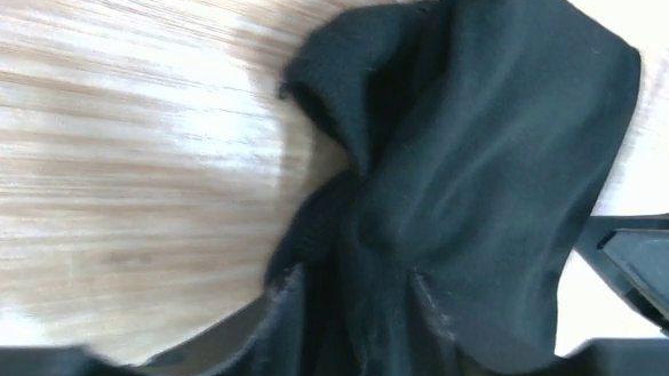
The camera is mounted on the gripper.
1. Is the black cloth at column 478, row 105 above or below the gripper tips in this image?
above
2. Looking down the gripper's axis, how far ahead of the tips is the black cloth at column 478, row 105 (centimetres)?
5.4
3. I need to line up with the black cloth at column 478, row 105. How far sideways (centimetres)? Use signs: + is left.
-4.4
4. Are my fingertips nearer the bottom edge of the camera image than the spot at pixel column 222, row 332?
no
